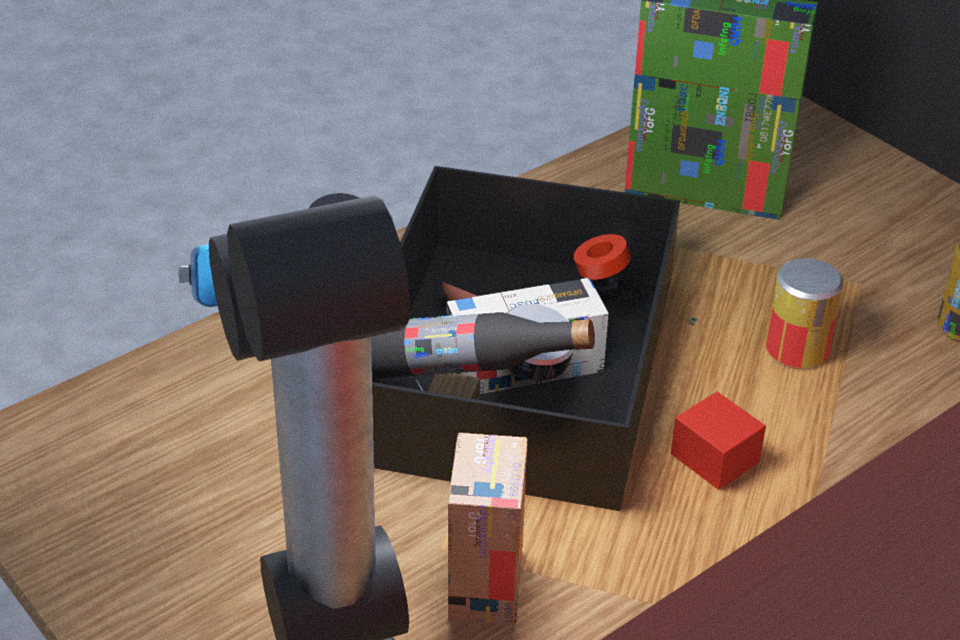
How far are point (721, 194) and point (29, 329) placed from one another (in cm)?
156.9

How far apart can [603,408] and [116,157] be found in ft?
6.71

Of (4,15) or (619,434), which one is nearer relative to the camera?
(619,434)

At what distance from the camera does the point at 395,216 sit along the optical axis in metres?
3.33

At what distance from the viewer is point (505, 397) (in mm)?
1752

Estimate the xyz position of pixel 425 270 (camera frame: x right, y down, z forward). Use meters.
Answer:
(-0.067, -0.061, 1.917)

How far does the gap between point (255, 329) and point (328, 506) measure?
7.90 inches

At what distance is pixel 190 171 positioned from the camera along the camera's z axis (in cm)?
345.2

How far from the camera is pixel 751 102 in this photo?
75.84 inches

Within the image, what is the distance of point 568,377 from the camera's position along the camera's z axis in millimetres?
1777

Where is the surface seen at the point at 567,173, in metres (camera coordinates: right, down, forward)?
(0.118, -0.197, 2.099)

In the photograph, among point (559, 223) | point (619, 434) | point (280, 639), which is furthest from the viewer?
point (559, 223)

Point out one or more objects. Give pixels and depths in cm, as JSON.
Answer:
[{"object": "bottle", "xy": [473, 343], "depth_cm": 159.1}, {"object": "box", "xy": [486, 528], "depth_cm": 142.4}]

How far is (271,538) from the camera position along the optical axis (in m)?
1.59

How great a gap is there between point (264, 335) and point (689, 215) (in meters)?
1.07

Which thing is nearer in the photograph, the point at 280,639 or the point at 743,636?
the point at 743,636

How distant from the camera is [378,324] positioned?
1087mm

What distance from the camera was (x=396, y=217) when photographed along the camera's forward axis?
10.922ft
